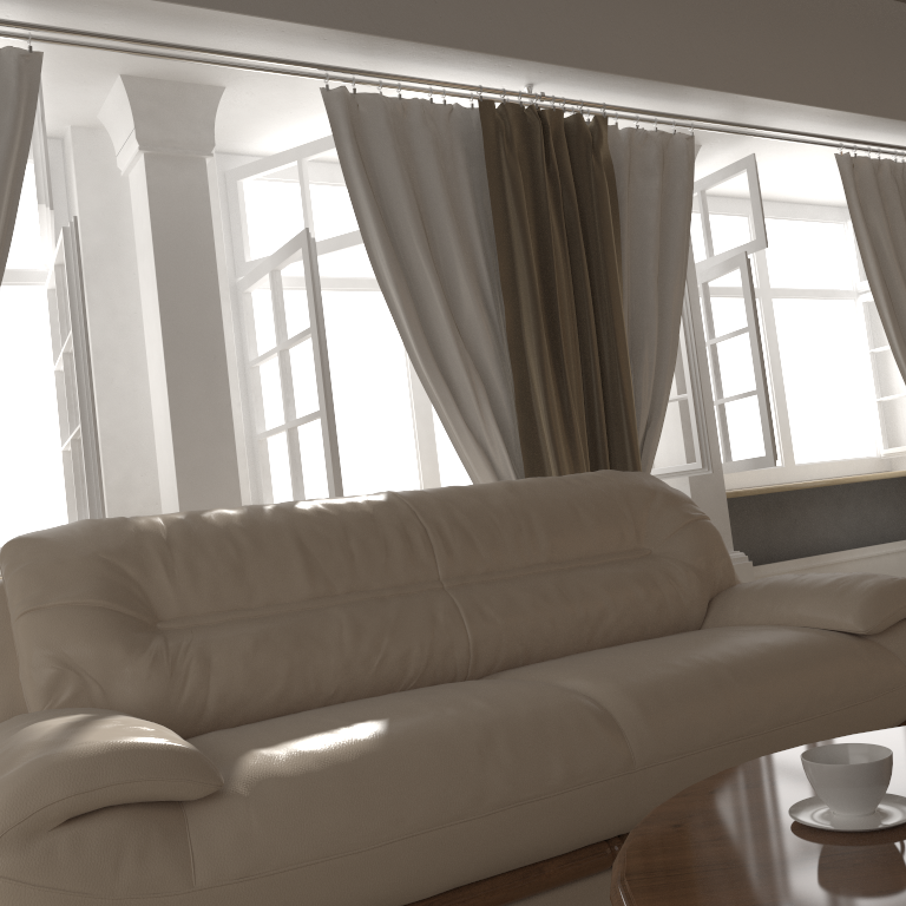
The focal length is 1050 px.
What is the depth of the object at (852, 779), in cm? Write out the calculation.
Endpoints: (802, 764), (892, 764)
Actual span: about 10.8 cm
Apparent span = 892 - 802 = 90 px
Depth = focal length * actual span / apparent span = 1050 * 10.8 / 90 = 126.0 cm
